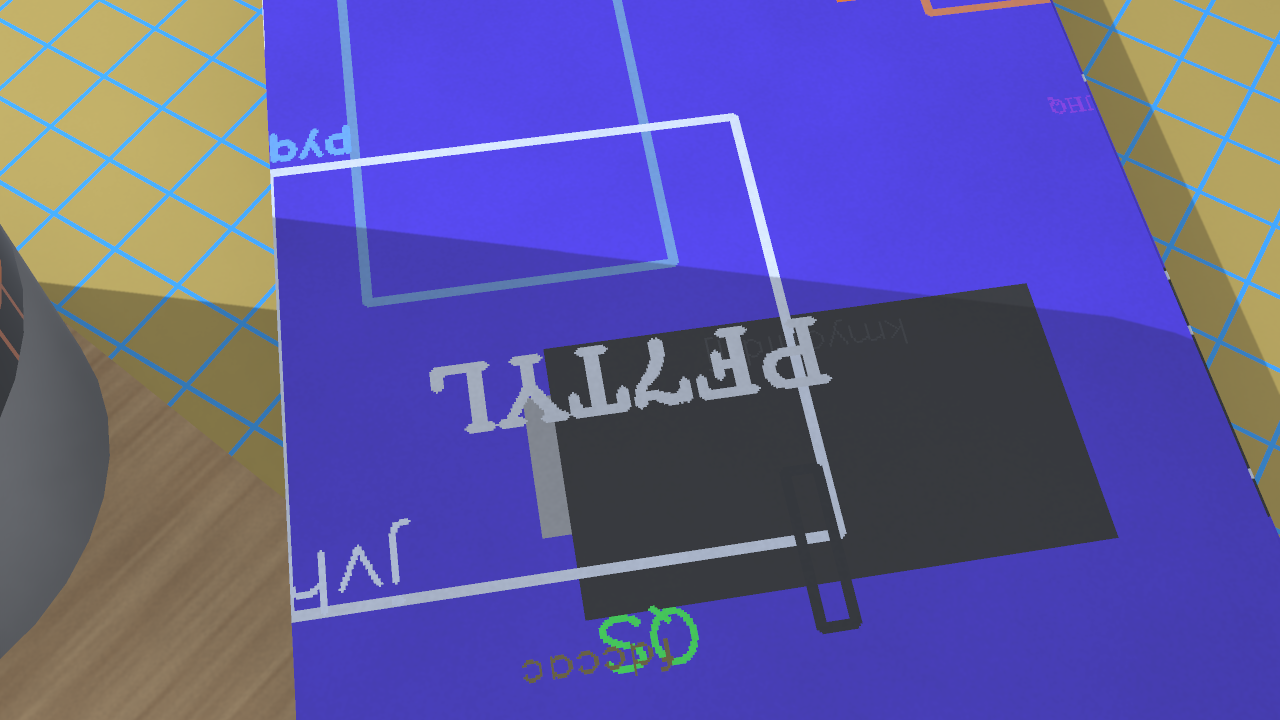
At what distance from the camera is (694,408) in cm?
20.9

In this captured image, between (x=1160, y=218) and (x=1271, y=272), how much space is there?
22 millimetres

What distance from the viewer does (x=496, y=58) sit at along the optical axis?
24.3 cm

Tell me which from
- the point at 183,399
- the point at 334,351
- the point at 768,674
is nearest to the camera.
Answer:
the point at 768,674

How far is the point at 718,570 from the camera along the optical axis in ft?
0.645

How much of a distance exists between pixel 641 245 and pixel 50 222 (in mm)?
115

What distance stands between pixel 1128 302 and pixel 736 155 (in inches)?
2.62

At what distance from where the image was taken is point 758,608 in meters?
0.194

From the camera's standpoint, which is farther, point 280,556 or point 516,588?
point 280,556

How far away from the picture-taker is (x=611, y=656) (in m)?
0.190

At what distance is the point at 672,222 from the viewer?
0.226 metres

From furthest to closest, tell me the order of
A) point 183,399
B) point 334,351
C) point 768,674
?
point 183,399 > point 334,351 > point 768,674

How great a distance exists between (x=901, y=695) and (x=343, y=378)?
9.3 centimetres

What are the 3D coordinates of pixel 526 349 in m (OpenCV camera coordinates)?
(-0.017, -0.002, 0.214)

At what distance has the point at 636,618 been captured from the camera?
0.633 ft

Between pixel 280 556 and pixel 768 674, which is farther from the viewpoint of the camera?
pixel 280 556

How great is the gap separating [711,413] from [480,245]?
47 mm

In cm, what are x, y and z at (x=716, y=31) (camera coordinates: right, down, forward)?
(1.3, -5.8, 24.7)

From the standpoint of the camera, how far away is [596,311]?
21.8 cm

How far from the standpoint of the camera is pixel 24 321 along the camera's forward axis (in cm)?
20.3

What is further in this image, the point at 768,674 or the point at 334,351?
the point at 334,351

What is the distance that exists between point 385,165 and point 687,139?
0.164 feet

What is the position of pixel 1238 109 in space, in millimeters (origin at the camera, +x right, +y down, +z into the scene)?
(118, -49, 278)
